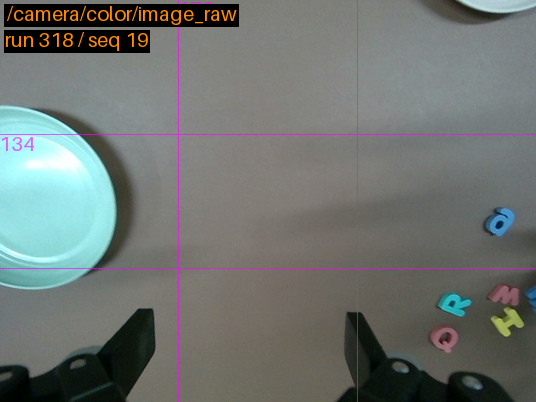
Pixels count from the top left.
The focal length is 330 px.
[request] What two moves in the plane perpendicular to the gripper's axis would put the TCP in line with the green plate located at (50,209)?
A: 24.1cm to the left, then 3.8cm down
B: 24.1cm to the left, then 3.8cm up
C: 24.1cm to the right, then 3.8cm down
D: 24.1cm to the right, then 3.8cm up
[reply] B
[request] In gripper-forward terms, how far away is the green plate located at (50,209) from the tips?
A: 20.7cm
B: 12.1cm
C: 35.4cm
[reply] A
